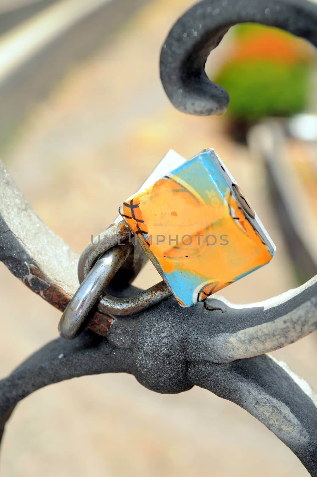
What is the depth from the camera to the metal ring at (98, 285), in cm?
46.5
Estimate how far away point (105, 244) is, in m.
0.465
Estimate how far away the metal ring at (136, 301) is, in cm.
47.4
